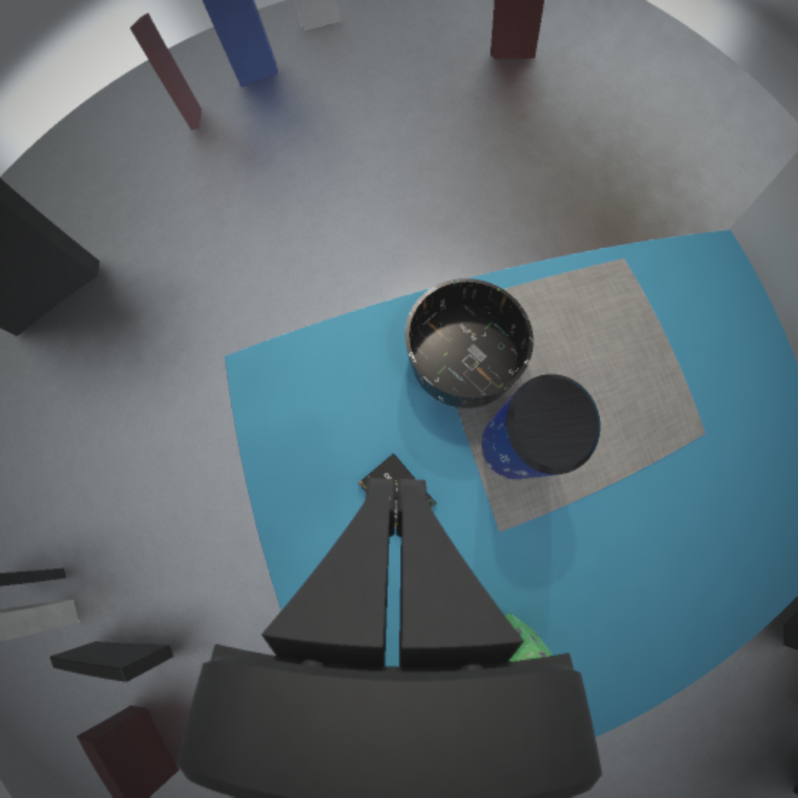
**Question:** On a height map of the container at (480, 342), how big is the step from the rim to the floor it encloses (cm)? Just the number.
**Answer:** 4.4

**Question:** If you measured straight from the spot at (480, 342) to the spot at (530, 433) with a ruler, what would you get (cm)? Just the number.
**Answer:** 15.9

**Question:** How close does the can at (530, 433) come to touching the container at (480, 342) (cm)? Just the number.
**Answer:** 1.1

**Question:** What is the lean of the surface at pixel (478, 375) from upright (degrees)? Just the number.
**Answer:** 90

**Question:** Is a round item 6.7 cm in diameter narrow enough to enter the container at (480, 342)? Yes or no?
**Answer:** yes

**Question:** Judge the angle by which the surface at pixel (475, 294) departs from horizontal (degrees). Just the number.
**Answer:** 88

